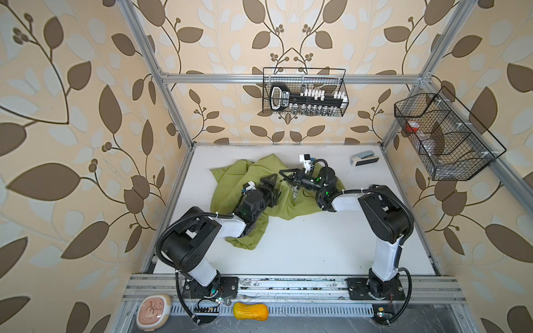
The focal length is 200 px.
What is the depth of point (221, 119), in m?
1.128
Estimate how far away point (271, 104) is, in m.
0.877
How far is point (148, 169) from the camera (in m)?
0.873
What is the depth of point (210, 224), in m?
0.491
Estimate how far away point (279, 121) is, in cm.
114.2
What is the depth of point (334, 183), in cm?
73.9
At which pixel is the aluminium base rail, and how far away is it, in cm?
(173, 287), 76.6 cm
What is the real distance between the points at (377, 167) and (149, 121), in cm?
115.5
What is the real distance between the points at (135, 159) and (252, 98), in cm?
57.5
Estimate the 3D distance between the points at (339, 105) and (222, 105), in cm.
58.7
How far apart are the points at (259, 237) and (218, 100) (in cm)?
69.5
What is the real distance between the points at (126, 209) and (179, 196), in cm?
27.2
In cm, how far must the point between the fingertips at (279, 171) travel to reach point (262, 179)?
8.9
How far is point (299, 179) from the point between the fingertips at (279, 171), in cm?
10.7
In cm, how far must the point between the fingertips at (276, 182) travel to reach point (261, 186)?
10.8
